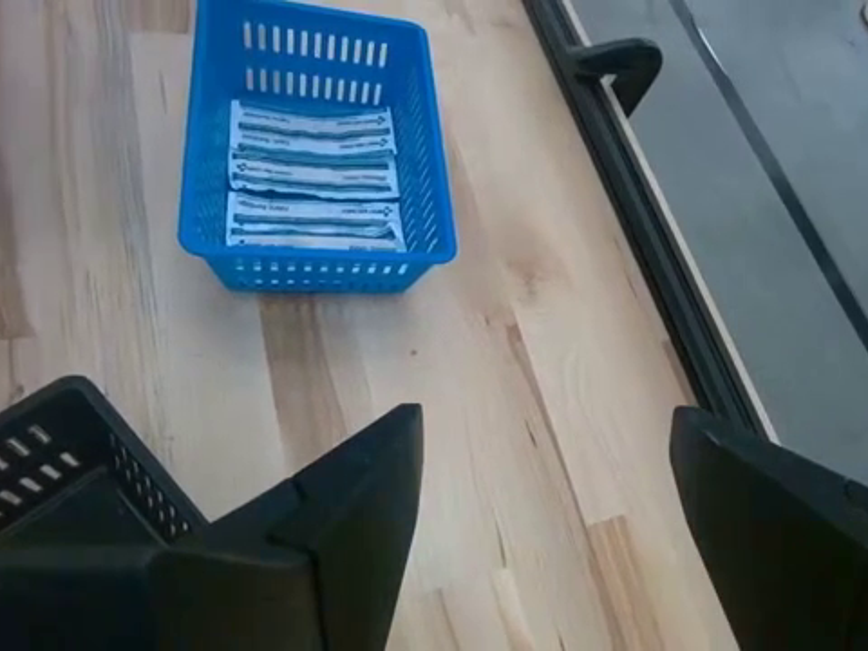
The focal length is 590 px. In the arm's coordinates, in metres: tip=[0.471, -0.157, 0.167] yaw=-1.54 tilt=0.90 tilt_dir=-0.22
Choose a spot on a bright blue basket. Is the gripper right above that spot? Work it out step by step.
Bright blue basket: pixel (288, 55)
Spot straight below the gripper: (394, 553)
Gap right in the image ≈ -0.086 m
Gap up in the image ≈ 0.247 m
Image right, in the arm's axes = (cos(yaw), sin(yaw)) = (cos(-1.54), sin(-1.54)) = (0.031, -1.000)
Image up, in the arm's axes = (-sin(yaw), cos(yaw)) = (1.000, 0.031)
Move = gap right × image right + gap up × image up = -0.086 × (0.031, -1.000) + 0.247 × (1.000, 0.031) = (0.244, 0.094) m
Target = tip + move = (0.471, -0.157) + (0.244, 0.094) = (0.715, -0.063) m
Distance to move = √(0.244² + 0.094²) = 0.261 m
Lined up (within 0.02 m)? 0.261 ≥ 0.02, so no
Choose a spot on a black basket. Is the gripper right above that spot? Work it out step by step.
Black basket: pixel (51, 478)
Spot straight below the gripper: (394, 553)
Gap right in the image ≈ -0.134 m
Gap up in the image ≈ 0.018 m
Image right, in the arm's axes = (cos(yaw), sin(yaw)) = (cos(-1.54), sin(-1.54)) = (0.031, -1.000)
Image up, in the arm's axes = (-sin(yaw), cos(yaw)) = (1.000, 0.031)
Move = gap right × image right + gap up × image up = -0.134 × (0.031, -1.000) + 0.018 × (1.000, 0.031) = (0.014, 0.135) m
Target = tip + move = (0.471, -0.157) + (0.014, 0.135) = (0.485, -0.022) m
Distance to move = √(0.014² + 0.135²) = 0.136 m
Lined up (within 0.02 m)? 0.136 ≥ 0.02, so no
